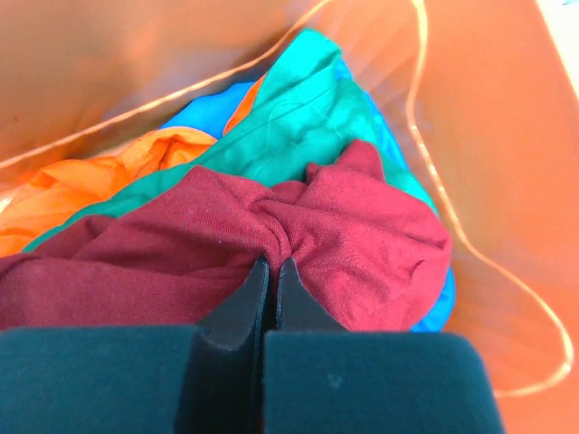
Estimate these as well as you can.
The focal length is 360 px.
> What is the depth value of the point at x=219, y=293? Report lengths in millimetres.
Looking through the camera, the point at x=219, y=293 is about 128mm away.
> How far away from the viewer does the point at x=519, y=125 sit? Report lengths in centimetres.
Along the camera's viewing axis, the point at x=519, y=125 is 17.8cm out.
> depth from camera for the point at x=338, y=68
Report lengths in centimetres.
In this image, the depth of the point at x=338, y=68 is roughly 18.9cm.
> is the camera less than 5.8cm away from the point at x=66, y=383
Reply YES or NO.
YES.
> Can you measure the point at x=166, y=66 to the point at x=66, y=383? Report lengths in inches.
The segment joining the point at x=166, y=66 and the point at x=66, y=383 has a length of 6.9in.
